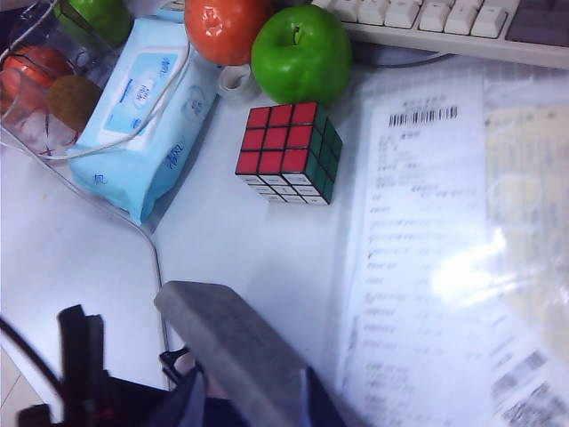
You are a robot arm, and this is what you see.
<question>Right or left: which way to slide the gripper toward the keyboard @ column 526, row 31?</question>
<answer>right</answer>
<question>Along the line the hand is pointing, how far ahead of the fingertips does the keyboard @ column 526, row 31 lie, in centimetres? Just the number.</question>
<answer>22.8</answer>
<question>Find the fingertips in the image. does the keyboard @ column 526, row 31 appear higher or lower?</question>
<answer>higher</answer>
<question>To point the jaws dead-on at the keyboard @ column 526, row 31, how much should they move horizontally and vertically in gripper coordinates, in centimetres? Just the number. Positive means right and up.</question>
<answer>15.9, 4.4</answer>
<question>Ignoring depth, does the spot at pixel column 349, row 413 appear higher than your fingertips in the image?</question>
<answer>no</answer>
